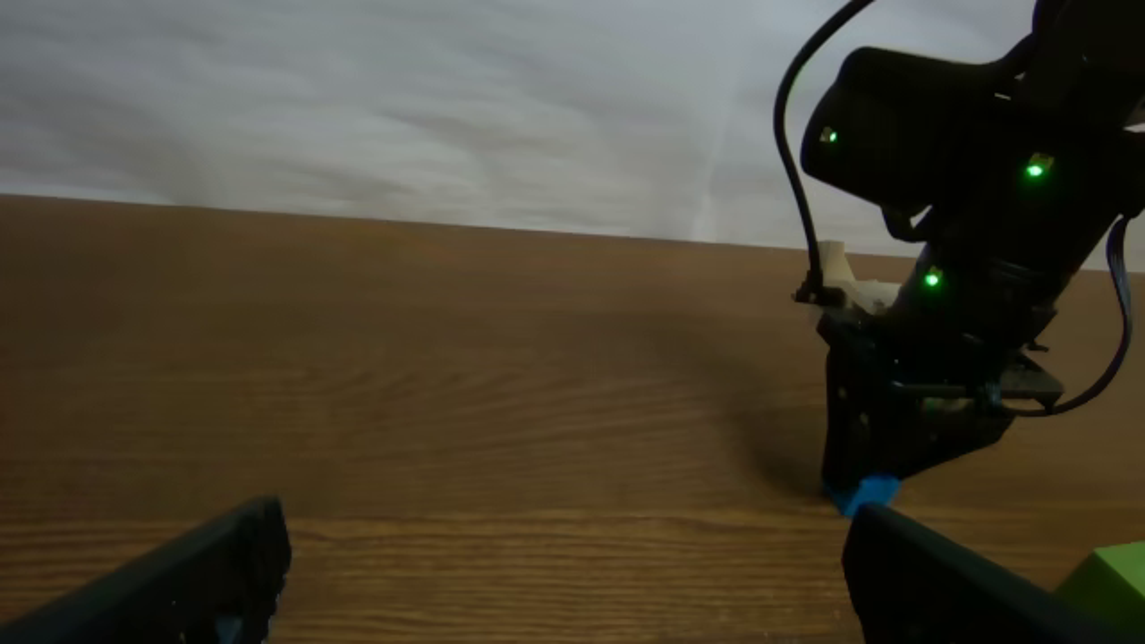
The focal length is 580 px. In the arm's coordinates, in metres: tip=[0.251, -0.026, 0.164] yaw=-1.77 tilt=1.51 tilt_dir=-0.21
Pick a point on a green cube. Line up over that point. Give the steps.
Green cube: at (1115, 582)
Where the gripper would land: below the image
Offset right in the image: about 0.213 m
Offset up in the image: about 0.085 m
Image right, in the arm's axes = (cos(yaw), sin(yaw)) = (cos(-1.77), sin(-1.77)) = (-0.198, -0.980)
Image up, in the arm's axes = (-sin(yaw), cos(yaw)) = (0.980, -0.198)
Move = offset right * image right + offset up * image up = 0.213 * (-0.198, -0.980) + 0.085 * (0.980, -0.198) = (0.041, -0.226) m
Goal = tip + move = (0.251, -0.026) + (0.041, -0.226) = (0.292, -0.252) m
Distance to move = sqrt(0.041^2 + (-0.226)^2) = 0.230 m
Lined up before the move (within 0.02 m)? 0.230 >= 0.02, so no
